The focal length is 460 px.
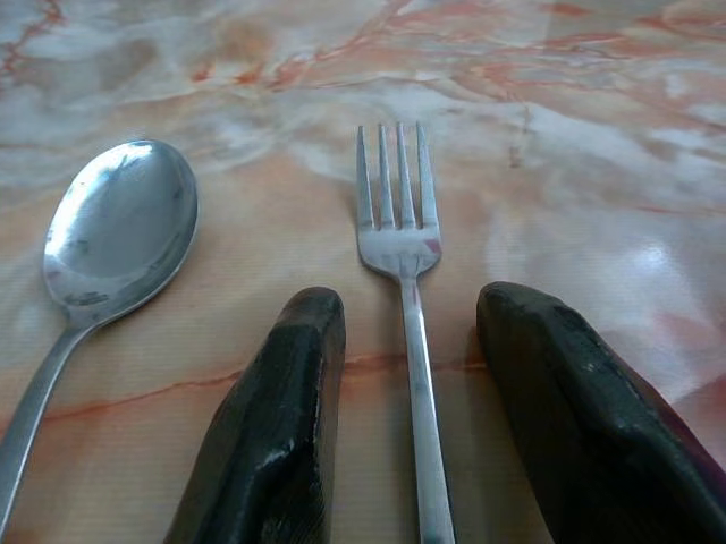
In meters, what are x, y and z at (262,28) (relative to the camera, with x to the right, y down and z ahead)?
(-0.052, -0.128, 0.245)

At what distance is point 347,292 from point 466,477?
5.1cm

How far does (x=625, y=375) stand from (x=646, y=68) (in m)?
0.186

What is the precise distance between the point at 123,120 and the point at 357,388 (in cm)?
15.4

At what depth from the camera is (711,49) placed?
0.205 m

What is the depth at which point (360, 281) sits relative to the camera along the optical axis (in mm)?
118

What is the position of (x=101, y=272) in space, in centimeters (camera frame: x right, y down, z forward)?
(-6.3, 0.2, 11.1)

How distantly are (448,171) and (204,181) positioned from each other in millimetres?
80

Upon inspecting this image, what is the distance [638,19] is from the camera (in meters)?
0.233

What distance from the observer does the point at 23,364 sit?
0.106 m

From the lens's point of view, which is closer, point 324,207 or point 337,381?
point 337,381

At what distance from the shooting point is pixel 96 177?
0.121 m

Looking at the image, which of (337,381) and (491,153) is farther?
(491,153)

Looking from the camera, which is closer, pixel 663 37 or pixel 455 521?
pixel 455 521

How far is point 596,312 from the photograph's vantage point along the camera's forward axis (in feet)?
0.354

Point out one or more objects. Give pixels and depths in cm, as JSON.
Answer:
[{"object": "steel fork", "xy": [397, 227], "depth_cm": 12.9}]

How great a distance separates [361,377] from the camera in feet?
0.322

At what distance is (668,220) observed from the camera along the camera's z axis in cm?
12.9
